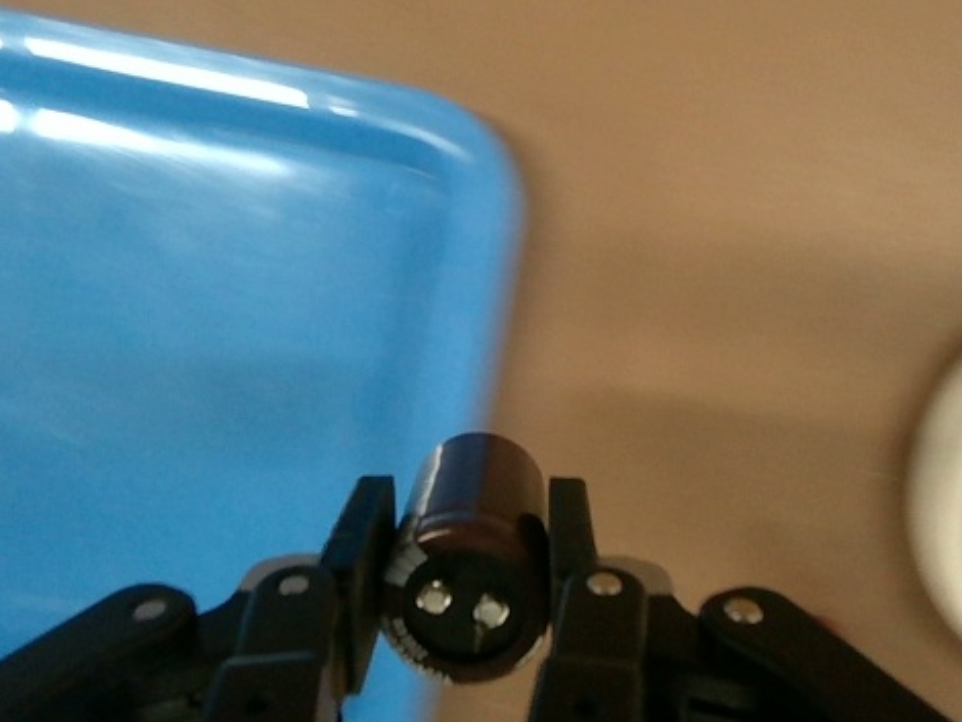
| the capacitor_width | 1 inch |
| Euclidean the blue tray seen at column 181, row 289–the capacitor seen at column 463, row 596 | 7 inches |
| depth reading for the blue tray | 11 inches |
